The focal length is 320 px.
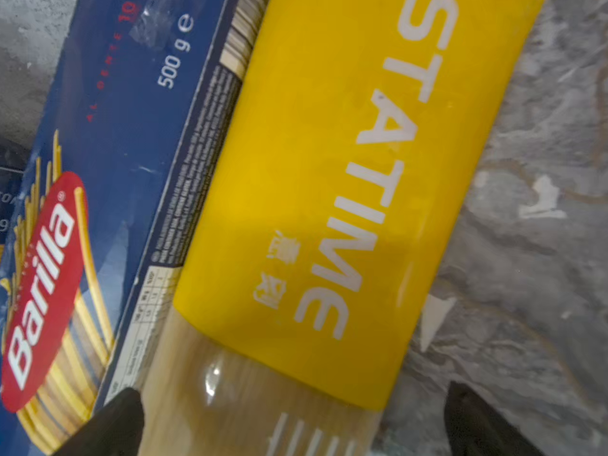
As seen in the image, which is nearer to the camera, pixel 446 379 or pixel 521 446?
pixel 521 446

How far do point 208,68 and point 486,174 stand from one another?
97mm

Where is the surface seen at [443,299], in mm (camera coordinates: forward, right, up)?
(112, 47, -23)

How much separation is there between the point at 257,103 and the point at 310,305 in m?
0.063

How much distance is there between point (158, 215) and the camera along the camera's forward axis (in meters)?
0.106

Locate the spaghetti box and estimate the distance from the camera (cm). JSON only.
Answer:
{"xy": [130, 88], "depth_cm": 10.2}

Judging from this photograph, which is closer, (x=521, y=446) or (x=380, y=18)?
(x=521, y=446)

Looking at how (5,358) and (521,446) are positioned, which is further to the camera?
(5,358)

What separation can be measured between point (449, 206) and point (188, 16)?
9.9 centimetres

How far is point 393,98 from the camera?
93 millimetres

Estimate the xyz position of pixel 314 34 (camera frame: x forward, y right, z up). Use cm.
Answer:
(9.8, 0.3, 5.6)

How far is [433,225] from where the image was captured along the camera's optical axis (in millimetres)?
98

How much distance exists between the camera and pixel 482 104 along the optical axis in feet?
0.318

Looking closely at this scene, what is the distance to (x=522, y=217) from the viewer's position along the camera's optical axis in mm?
106

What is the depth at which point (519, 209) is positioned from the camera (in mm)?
106

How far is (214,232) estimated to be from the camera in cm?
10.6

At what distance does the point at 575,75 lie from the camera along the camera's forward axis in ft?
0.339
